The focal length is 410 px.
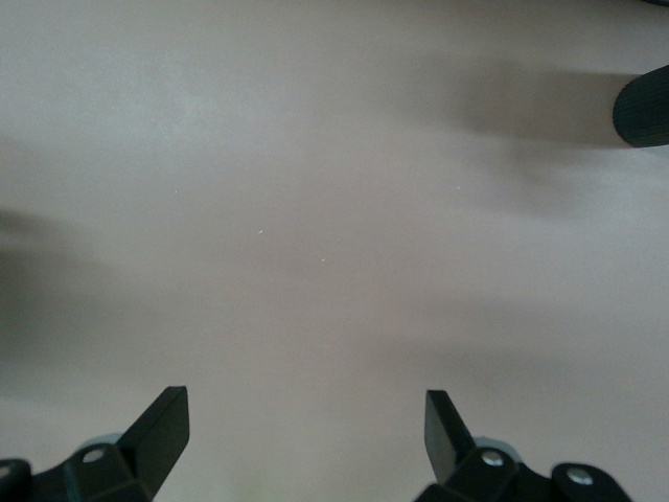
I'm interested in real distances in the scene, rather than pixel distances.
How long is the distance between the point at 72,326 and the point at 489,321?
621 millimetres

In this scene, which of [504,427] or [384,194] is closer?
[384,194]

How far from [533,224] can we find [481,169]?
10.8 cm

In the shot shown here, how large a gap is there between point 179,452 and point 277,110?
19.19 inches

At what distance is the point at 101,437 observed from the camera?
631 mm

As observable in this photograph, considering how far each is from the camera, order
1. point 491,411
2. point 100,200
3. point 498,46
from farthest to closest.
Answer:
point 491,411, point 100,200, point 498,46

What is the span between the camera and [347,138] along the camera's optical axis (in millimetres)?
554

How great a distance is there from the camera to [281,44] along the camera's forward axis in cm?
53.5

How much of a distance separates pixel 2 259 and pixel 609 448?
95.5cm

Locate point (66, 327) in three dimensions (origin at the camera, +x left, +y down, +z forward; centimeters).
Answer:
(40.7, 11.3, 60.3)

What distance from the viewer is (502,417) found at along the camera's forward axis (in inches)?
24.13

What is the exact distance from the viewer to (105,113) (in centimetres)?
55.2

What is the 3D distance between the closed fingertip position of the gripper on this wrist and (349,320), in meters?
0.433

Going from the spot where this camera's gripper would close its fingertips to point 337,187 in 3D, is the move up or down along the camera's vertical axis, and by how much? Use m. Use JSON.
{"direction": "up", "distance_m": 0.150}

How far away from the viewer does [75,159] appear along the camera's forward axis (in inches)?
22.16

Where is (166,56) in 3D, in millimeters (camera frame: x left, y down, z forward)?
(229, -263, 540)

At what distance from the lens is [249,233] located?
57.6 centimetres

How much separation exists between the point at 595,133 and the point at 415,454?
536mm

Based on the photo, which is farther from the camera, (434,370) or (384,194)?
(434,370)

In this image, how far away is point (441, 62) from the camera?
1.759ft

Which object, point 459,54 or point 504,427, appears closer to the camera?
point 459,54

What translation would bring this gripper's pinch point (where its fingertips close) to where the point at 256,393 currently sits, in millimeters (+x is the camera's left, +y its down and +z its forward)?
(112, 155, 451)

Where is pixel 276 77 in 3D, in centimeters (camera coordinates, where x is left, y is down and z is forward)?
(8.2, -23.5, 54.2)

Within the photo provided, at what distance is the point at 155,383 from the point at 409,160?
19.79 inches

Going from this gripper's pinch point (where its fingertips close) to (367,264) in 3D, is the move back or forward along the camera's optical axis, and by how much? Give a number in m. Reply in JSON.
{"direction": "forward", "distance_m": 0.417}

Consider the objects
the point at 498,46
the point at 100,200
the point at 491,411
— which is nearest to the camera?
the point at 498,46

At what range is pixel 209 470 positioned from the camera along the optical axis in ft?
2.091
